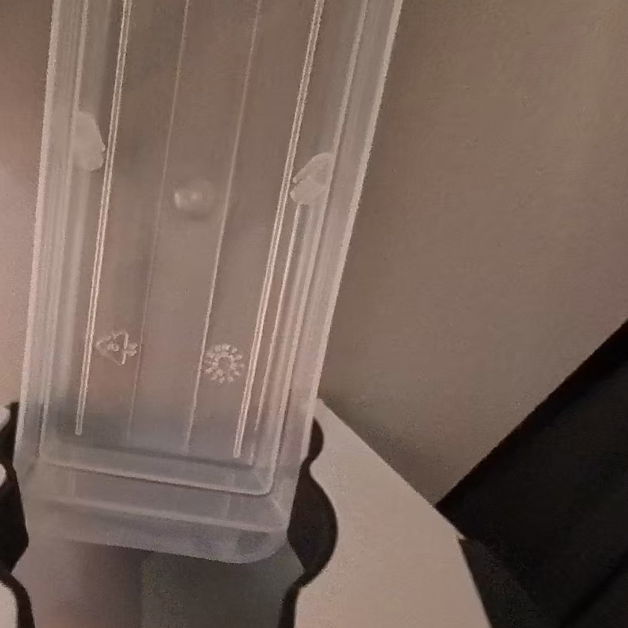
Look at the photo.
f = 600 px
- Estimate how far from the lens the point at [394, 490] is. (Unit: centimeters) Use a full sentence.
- Along the camera's viewing axis, the point at [394, 490] is 10.2 cm out.
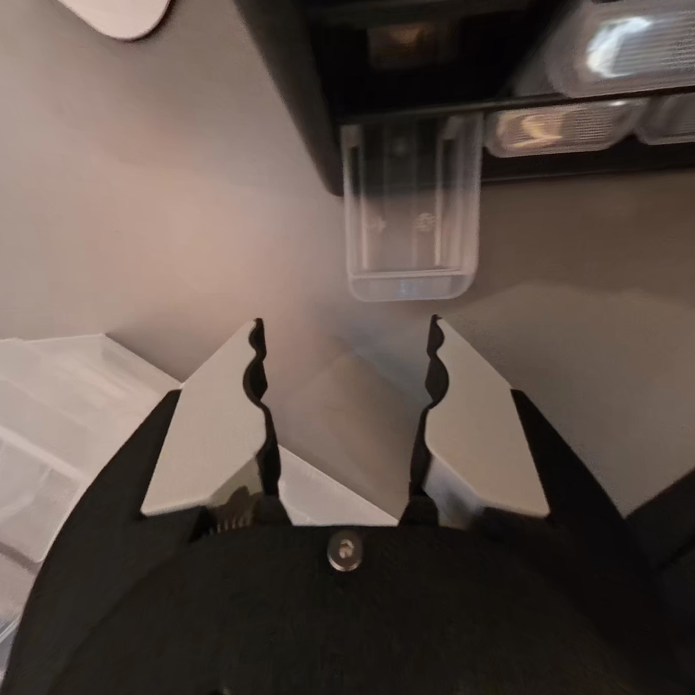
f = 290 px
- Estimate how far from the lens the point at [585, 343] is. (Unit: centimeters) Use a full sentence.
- Along the camera's viewing axis, the point at [585, 343] is 18.7 cm out.
